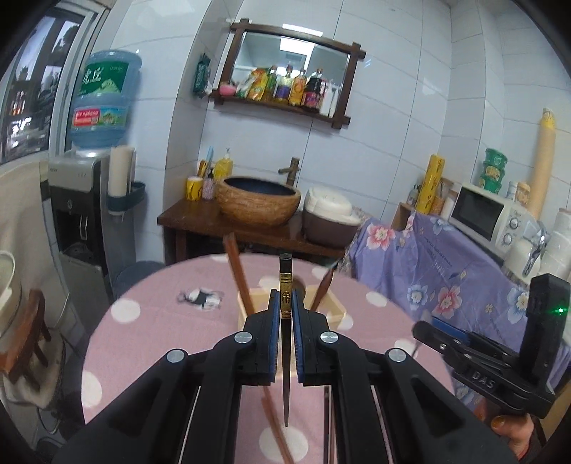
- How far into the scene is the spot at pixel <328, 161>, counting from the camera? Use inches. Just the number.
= 46.0
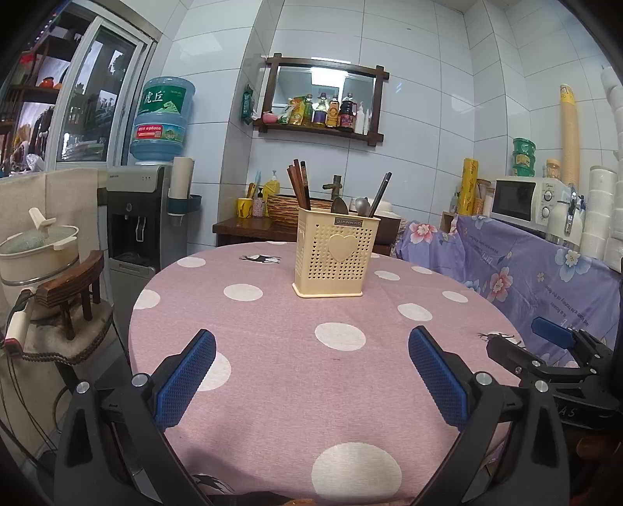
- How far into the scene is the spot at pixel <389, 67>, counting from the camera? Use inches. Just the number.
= 43.9
